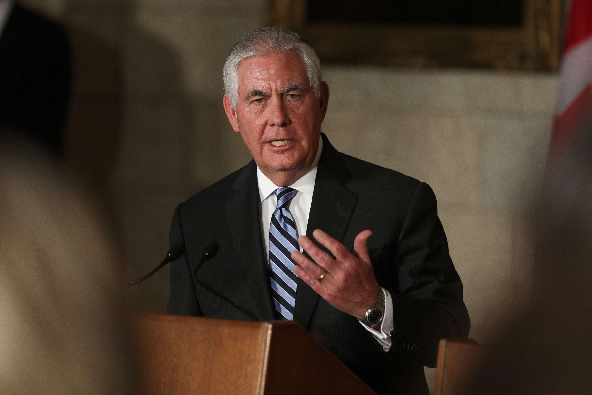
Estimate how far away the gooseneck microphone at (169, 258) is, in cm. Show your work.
Edge pixels: (131, 285), (183, 243)
Physical span across the line of sight ≈ 11.2 cm
Span in the image = sqrt((183 - 131)^2 + (285 - 243)^2) = 67 px
Focal length ≈ 6110 px
Distance = focal length * physical span / span in the image = 6110 * 11.2 / 67 = 1021.4 cm
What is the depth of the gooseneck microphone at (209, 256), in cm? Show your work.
Edge pixels: (213, 242), (254, 321)
Physical span across the line of sight ≈ 15.0 cm
Span in the image = sqrt((254 - 213)^2 + (321 - 242)^2) = 89 px
Distance = focal length * physical span / span in the image = 6110 * 15.0 / 89 = 1029.8 cm
